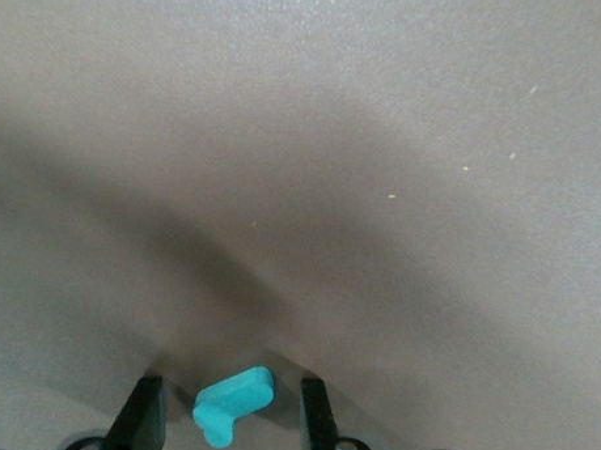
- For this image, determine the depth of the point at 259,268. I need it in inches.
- Roughly 5.6 inches.
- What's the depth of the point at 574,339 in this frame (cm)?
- 15.6 centimetres from the camera.
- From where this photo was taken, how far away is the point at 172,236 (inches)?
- Its depth is about 5.4 inches.
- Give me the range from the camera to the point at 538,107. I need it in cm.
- Estimated at 13.5 centimetres.
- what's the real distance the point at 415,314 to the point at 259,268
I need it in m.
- It's about 0.047 metres.
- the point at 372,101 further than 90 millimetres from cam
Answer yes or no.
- Yes
